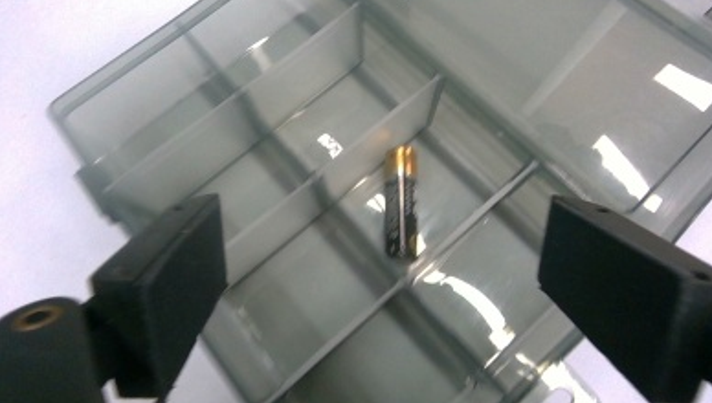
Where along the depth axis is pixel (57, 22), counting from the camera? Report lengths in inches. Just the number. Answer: 8.6
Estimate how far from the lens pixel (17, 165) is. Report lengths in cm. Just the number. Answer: 19.5
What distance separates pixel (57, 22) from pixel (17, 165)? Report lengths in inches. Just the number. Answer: 3.4
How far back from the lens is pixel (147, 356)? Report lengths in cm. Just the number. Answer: 6.3
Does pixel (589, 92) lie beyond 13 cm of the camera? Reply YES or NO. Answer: YES
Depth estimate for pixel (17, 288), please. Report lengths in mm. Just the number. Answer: 178
